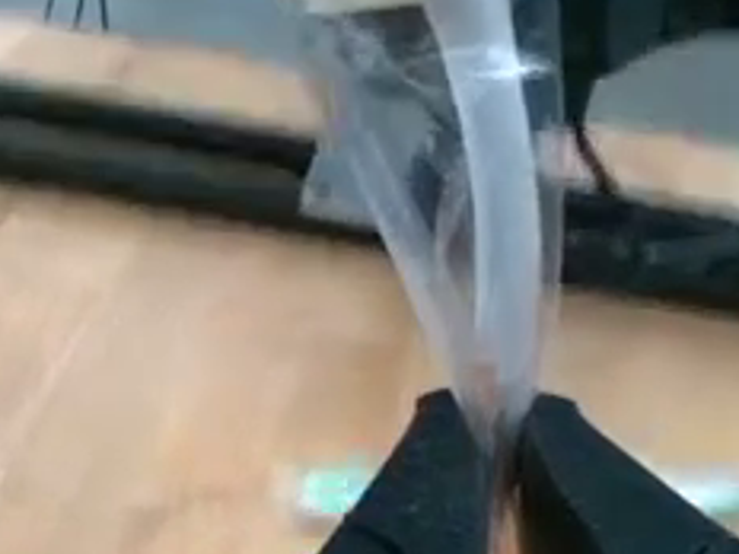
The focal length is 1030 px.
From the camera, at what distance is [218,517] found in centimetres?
39.0

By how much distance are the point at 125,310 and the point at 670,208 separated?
0.285 metres

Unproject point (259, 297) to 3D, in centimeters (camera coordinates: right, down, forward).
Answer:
(-5.1, 0.9, 48.9)

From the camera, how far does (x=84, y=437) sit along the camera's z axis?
41.1 centimetres

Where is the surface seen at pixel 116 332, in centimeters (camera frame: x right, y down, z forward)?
(-11.1, 2.4, 46.0)

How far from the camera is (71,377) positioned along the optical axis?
0.437 metres

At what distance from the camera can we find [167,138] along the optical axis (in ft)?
1.843

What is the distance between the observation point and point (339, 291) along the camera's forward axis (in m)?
0.499

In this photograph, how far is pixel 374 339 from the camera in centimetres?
47.5

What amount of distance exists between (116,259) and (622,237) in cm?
25.1

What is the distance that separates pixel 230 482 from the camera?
0.402 metres

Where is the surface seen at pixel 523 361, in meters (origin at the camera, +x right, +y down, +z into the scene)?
(0.015, 0.008, 0.101)

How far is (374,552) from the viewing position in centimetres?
7.2

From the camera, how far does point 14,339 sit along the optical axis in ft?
1.475
